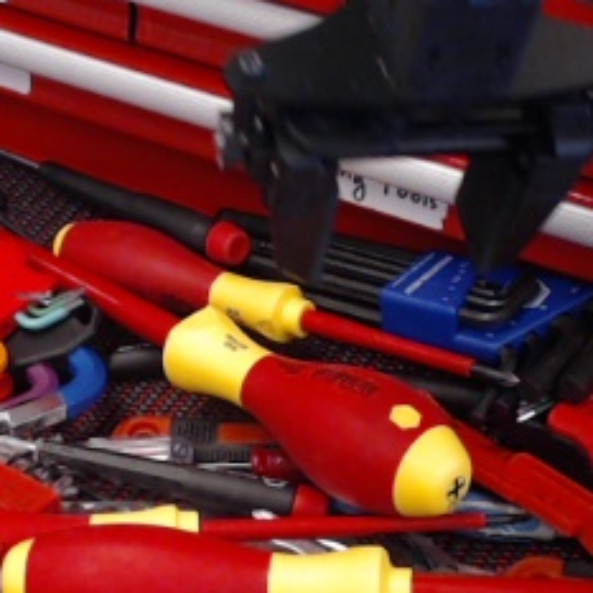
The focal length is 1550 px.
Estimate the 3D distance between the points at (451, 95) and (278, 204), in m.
0.049
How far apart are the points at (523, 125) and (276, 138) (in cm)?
6.2
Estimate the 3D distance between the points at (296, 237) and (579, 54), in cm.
8.0
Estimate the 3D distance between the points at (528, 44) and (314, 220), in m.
0.067
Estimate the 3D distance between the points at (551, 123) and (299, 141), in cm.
6.4
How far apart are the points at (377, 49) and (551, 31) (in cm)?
4.3
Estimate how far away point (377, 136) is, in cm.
36.6
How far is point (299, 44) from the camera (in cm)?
35.1
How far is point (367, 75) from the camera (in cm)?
35.0
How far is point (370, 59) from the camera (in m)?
0.352
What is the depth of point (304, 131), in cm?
35.7
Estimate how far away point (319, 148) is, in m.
0.356
